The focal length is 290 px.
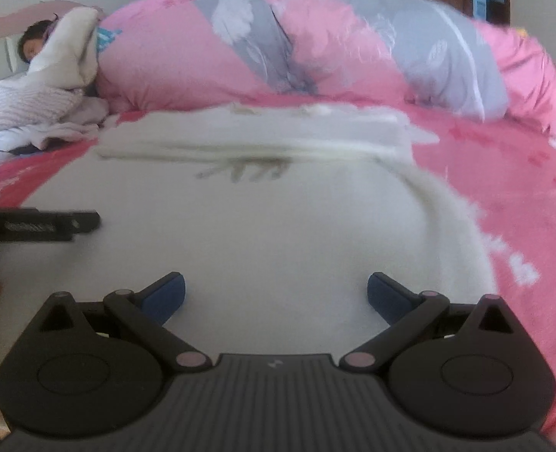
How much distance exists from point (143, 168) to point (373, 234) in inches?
10.19

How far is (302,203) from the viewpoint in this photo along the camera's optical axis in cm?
22.3

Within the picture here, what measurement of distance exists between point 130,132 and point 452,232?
412mm

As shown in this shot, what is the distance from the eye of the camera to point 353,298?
5.83 inches

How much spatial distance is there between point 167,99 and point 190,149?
297mm

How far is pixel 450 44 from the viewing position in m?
0.40

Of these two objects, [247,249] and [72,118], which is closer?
[247,249]

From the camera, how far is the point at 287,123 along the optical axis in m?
0.37

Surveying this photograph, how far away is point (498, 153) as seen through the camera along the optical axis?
36.4 centimetres

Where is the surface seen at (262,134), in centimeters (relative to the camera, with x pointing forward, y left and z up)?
(32.6, 1.8, 10.8)

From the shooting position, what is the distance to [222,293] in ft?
0.50

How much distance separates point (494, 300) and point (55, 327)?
139 mm

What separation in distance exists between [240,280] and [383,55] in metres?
0.50

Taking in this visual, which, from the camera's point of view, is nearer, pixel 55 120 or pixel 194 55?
pixel 55 120

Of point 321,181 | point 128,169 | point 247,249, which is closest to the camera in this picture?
point 247,249

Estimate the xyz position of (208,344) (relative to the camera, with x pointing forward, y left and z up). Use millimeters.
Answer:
(128, 33, -58)

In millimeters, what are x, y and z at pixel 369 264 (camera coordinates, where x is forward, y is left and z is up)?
(167, -55, -23)

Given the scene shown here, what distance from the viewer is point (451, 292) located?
13.8cm

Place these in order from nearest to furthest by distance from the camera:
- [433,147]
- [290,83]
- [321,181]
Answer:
[321,181] < [433,147] < [290,83]

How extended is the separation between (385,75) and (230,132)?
0.35 metres

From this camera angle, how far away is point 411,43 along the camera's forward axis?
1.375 ft

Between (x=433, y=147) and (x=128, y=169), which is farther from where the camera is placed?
(x=433, y=147)

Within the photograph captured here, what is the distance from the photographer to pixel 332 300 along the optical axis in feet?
0.49
